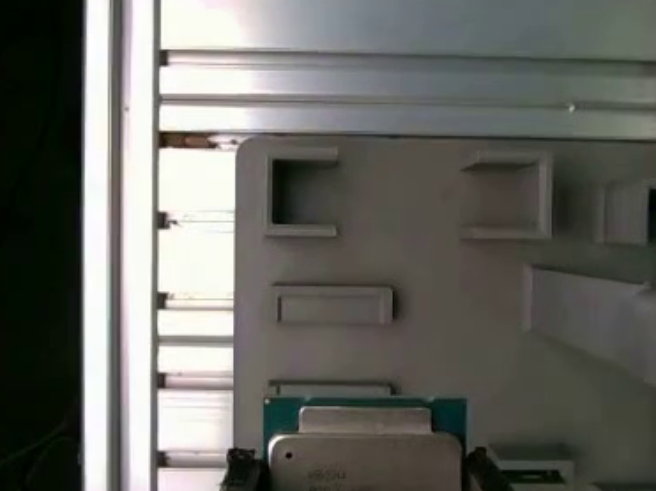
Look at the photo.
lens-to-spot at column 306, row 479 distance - 14.9 centimeters
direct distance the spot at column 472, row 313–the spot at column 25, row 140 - 102.1 centimeters
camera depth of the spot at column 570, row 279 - 28.9 centimeters
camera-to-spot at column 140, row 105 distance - 34.0 centimeters
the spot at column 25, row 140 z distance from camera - 115.8 centimeters
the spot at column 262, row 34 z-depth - 34.1 centimeters
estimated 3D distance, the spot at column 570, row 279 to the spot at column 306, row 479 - 17.8 centimeters
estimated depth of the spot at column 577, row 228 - 34.3 centimeters
